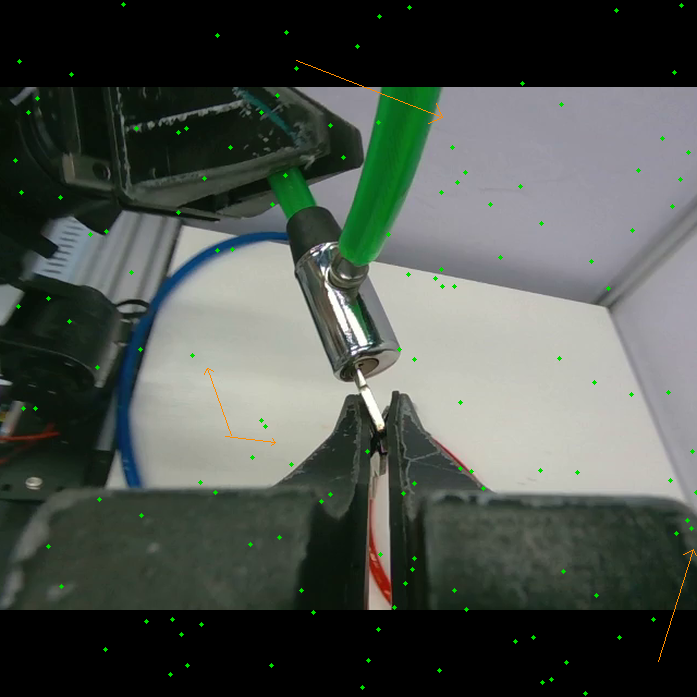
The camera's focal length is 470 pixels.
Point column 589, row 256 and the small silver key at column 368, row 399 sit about 74.2 centimetres from each other.
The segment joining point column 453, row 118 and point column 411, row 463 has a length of 57.7 centimetres.
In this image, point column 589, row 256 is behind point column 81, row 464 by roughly 29.5 centimetres.
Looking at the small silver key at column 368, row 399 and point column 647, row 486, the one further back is point column 647, row 486.
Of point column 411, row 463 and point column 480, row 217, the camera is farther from point column 480, row 217.
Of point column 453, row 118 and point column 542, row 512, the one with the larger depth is point column 453, row 118.
